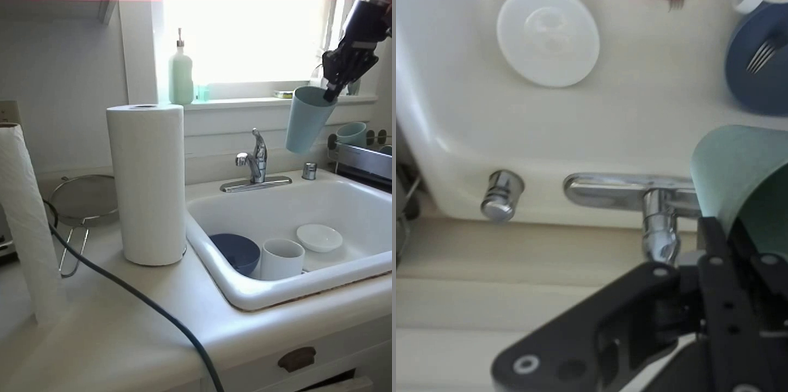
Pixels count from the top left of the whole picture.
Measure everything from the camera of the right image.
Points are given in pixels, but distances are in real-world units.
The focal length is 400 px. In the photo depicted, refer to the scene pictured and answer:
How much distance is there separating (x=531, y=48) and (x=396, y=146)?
8.76 inches

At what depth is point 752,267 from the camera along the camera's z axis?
0.394ft

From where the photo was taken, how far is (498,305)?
0.689 metres

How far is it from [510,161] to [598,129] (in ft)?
0.522

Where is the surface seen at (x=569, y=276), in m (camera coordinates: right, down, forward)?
(-0.037, 0.139, 0.699)

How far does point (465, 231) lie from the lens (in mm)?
753

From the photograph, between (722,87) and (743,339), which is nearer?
(743,339)

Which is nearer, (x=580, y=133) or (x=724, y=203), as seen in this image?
(x=724, y=203)

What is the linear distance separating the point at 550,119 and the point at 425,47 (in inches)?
7.74

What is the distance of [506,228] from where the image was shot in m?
0.756

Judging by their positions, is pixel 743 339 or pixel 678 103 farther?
pixel 678 103

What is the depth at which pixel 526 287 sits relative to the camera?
71.1cm

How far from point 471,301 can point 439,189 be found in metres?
0.213

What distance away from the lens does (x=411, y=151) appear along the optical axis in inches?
21.25

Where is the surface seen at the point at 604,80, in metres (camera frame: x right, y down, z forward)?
(0.021, -0.183, 0.639)

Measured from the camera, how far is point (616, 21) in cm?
57.9

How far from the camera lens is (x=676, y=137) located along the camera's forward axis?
688mm

